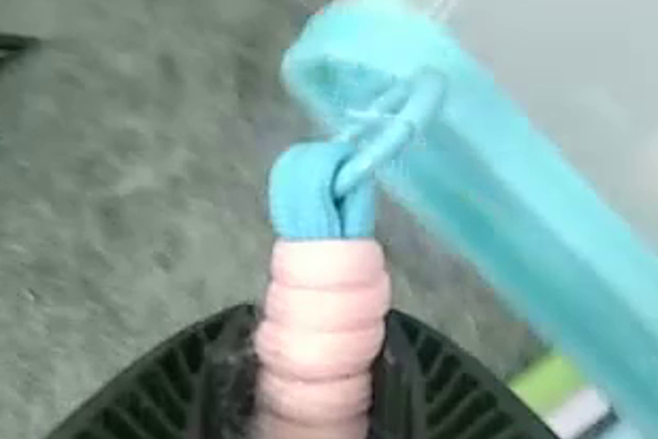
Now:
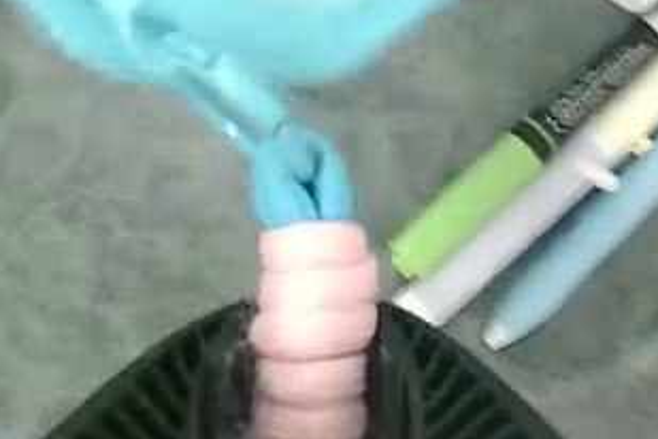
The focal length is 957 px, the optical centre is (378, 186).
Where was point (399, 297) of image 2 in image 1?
out of view
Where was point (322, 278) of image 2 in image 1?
moved
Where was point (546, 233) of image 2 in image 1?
[597, 421]
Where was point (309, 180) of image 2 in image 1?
moved
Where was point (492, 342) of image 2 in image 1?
out of view
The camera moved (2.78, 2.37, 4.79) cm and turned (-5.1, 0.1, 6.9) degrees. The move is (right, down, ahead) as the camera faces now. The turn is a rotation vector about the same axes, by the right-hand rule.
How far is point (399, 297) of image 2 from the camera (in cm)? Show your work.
Same point in image 1: out of view, so can't triangulate
Estimated depth ~ 22.7 cm
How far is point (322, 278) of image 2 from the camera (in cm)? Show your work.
Same point in image 1: it moved, so can't triangulate
Estimated depth ~ 13.1 cm
